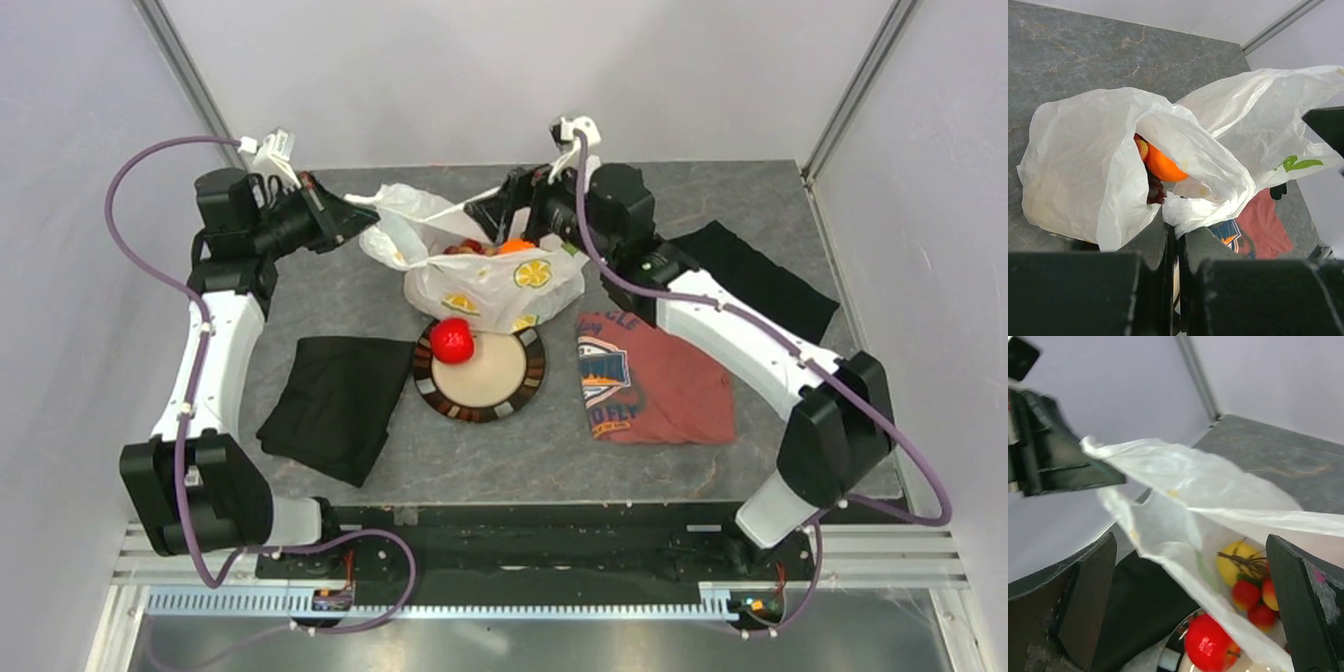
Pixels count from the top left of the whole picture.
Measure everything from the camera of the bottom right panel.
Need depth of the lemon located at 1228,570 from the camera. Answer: approximately 38.6 centimetres
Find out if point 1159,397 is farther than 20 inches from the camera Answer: yes
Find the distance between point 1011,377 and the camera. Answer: approximately 28.2 centimetres
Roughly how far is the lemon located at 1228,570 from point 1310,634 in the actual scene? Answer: approximately 30.0 centimetres
